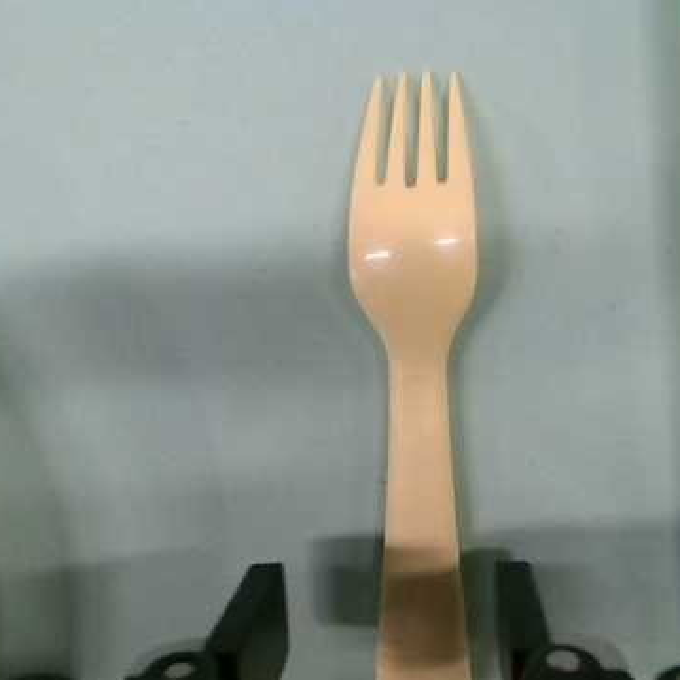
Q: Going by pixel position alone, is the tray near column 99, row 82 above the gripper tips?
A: Yes.
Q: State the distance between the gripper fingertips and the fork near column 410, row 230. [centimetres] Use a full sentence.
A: The gap from the gripper tips to the fork near column 410, row 230 is around 8.2 cm.
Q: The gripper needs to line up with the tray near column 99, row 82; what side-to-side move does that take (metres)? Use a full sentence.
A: The off-center distance of the tray near column 99, row 82 from the gripper centerline is 0.061 m left.
